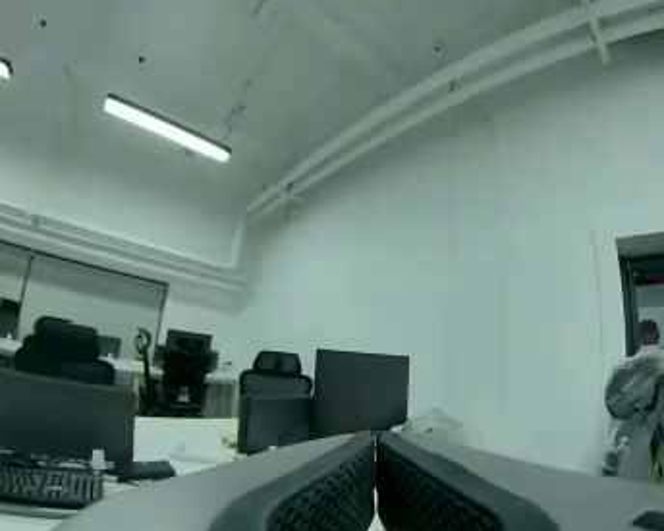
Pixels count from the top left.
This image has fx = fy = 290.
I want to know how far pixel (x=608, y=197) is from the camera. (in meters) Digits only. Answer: 1.03
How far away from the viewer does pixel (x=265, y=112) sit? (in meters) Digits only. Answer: 2.78
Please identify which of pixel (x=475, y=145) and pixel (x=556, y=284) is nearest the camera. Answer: pixel (x=556, y=284)
